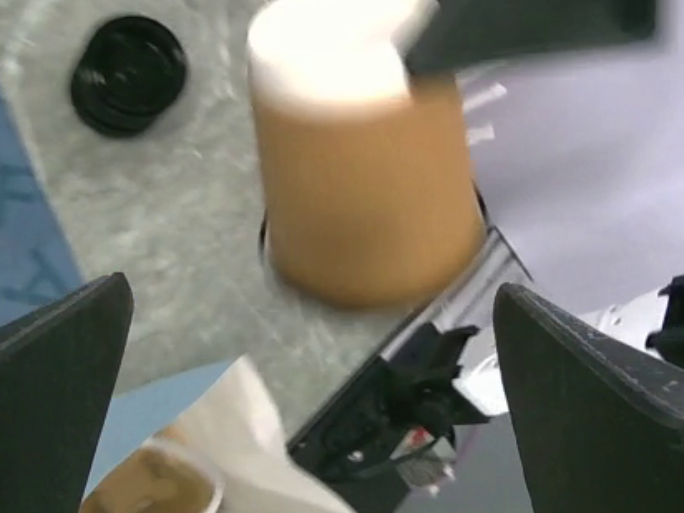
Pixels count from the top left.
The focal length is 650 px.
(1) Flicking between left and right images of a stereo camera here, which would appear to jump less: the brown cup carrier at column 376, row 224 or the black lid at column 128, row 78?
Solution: The black lid.
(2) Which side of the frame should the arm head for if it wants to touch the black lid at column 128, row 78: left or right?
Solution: Left.
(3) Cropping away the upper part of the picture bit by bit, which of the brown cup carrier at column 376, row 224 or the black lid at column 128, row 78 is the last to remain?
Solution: The brown cup carrier.
